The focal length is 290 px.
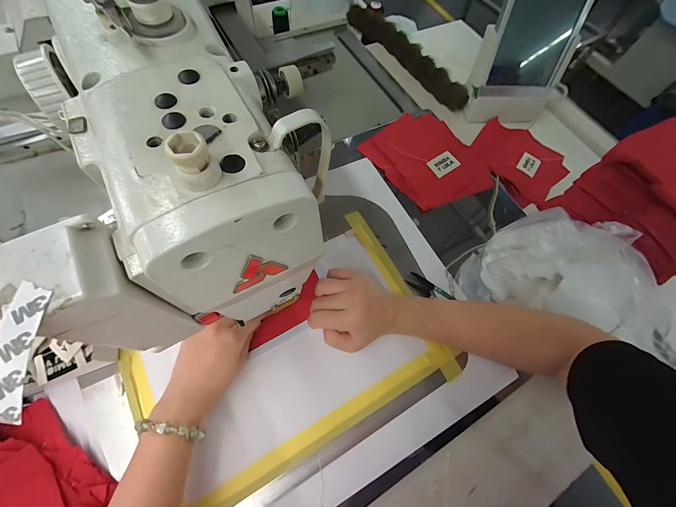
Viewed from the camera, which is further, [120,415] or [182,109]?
[120,415]

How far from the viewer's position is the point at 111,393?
1.077 ft

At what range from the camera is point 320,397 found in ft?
1.119

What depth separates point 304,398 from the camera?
34.1 cm

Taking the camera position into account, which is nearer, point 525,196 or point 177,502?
point 177,502

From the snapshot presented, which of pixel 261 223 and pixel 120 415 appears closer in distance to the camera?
pixel 261 223

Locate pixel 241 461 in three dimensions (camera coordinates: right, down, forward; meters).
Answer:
(-0.104, 0.224, 0.310)

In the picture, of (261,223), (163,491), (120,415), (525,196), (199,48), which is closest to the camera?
(261,223)

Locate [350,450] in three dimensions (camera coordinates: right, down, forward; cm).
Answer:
(1.4, 22.4, 32.7)

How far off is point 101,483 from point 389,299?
0.353 meters

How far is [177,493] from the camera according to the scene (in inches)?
9.91

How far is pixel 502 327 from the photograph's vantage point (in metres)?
0.318

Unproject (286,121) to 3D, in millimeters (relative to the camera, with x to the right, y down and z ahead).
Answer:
(-29, -73, 160)

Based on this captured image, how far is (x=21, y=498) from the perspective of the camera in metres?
0.262

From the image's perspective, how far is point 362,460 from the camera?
324mm

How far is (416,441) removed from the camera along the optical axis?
13.36 inches

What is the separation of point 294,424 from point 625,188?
0.531 meters

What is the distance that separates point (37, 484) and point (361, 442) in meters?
0.317

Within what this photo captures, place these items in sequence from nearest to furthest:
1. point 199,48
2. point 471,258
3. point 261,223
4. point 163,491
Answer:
1. point 261,223
2. point 199,48
3. point 163,491
4. point 471,258

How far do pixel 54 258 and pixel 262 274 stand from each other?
101 mm

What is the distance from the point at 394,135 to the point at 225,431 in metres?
0.501

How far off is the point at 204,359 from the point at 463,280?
37.7cm

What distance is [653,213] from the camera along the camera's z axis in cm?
36.7
